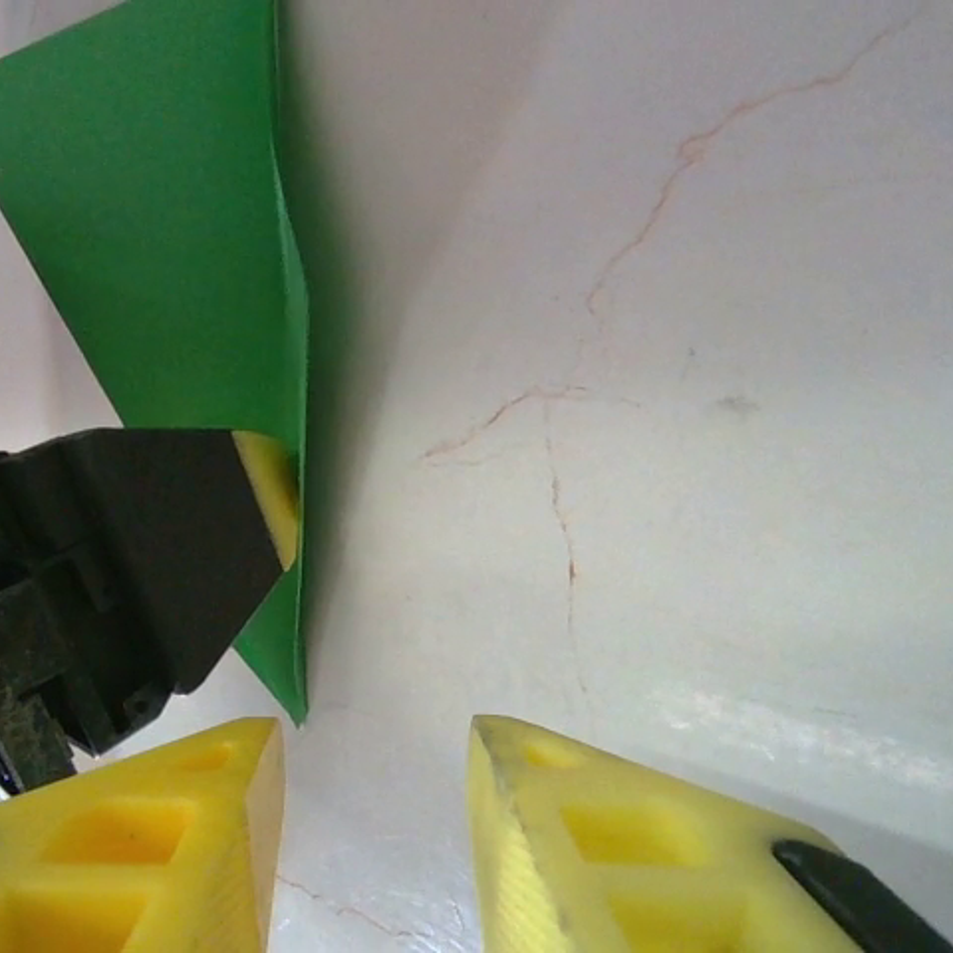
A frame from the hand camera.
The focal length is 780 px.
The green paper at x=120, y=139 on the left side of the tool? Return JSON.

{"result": true}

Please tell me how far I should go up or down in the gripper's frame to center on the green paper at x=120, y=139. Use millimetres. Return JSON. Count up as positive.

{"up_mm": 60}

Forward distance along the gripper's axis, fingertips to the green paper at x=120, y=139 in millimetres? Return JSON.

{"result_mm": 148}

